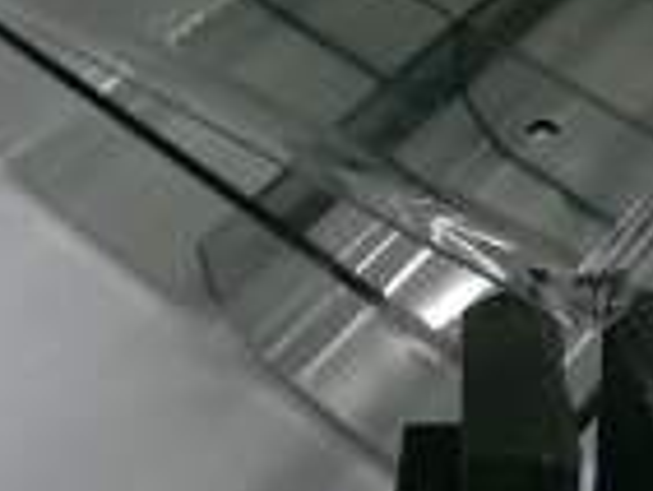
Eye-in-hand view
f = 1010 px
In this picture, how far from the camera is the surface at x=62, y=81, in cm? About 14.3 cm.
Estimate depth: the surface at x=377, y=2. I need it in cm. Maybe 18.7 cm.
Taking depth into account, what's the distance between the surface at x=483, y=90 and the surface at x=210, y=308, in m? I'd say 0.064 m.
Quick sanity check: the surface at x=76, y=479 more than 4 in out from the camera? Yep.
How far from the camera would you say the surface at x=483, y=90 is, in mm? Its depth is about 188 mm.
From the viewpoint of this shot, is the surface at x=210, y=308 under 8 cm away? Nope.
